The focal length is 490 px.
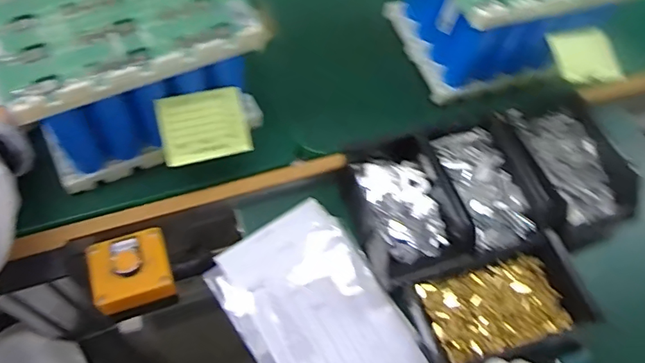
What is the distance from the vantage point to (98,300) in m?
0.493

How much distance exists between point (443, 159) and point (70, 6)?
0.447m

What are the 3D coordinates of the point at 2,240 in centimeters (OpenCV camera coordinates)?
(-28.6, 5.3, 42.4)

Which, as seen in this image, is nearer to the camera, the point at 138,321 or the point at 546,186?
the point at 546,186

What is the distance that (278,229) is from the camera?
591 mm

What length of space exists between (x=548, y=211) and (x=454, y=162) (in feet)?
0.397

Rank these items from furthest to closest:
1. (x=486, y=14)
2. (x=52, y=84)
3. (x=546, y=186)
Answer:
(x=546, y=186)
(x=486, y=14)
(x=52, y=84)

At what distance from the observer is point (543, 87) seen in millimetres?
677

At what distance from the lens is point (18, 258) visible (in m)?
0.500

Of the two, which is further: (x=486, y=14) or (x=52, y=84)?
(x=486, y=14)

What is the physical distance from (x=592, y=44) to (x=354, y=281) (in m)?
0.424

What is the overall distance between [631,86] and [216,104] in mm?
581

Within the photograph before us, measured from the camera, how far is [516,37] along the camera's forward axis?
0.602 meters

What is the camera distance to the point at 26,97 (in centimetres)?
42.3

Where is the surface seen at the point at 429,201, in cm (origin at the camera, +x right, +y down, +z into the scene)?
(13.3, 2.5, 62.1)

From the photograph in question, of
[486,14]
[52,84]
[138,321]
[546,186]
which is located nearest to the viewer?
[52,84]

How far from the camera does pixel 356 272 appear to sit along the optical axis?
22.88 inches

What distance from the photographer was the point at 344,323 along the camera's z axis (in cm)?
55.6

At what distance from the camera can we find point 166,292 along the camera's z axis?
522 millimetres

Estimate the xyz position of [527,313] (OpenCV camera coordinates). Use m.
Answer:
(0.226, 0.145, 0.548)

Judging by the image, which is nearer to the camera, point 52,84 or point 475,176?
point 52,84

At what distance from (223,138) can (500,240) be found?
34.5 centimetres

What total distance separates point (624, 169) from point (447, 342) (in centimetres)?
32.5
